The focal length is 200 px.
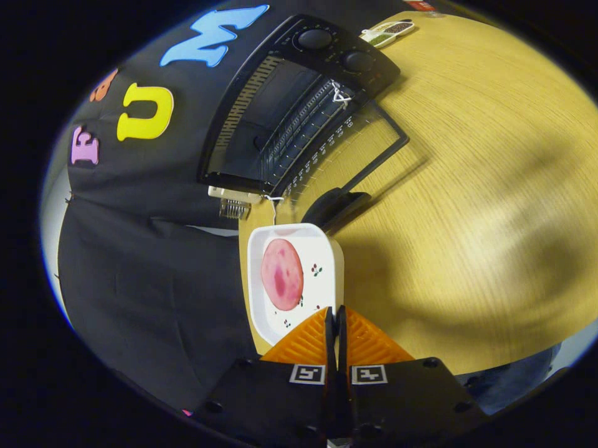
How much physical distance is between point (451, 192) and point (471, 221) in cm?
3.6

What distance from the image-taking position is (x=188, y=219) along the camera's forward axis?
3.444ft

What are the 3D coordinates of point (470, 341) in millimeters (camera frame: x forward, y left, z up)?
(102, -145, -123)

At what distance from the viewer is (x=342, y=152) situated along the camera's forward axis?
0.890ft

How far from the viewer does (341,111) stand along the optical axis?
0.218 metres

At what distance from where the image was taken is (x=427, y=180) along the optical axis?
0.164m

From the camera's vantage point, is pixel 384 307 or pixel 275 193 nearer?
pixel 384 307

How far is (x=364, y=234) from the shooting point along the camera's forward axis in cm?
23.0

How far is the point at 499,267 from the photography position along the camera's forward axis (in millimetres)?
97

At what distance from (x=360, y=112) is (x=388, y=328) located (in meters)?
0.296

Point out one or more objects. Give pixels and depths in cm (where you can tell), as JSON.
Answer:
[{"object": "open toaster oven", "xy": [292, 112], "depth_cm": 37.5}, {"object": "white tray", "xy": [329, 249]}, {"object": "wooden table", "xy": [498, 205], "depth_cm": 10.3}]

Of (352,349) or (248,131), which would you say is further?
(248,131)

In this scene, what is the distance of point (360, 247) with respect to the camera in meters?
0.233

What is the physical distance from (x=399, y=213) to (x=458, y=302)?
119 millimetres

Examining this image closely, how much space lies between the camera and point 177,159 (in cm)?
74.1

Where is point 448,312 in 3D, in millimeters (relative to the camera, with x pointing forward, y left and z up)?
(131, -131, -93)

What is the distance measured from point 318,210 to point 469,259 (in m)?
0.165

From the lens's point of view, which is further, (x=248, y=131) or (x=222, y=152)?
(x=248, y=131)
